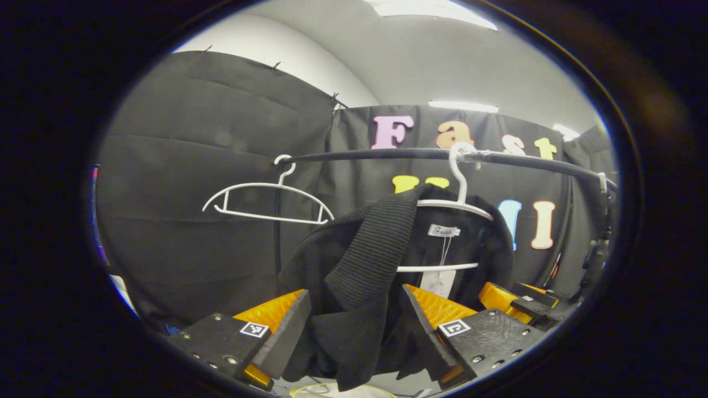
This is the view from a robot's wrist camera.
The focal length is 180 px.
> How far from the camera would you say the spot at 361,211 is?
174mm.
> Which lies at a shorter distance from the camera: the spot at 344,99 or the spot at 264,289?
The spot at 264,289.
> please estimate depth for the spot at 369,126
1224mm.
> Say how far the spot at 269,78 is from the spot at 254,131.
435mm.
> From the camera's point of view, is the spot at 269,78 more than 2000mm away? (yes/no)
No.
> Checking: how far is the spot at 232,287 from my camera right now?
747mm.
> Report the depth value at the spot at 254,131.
773mm.
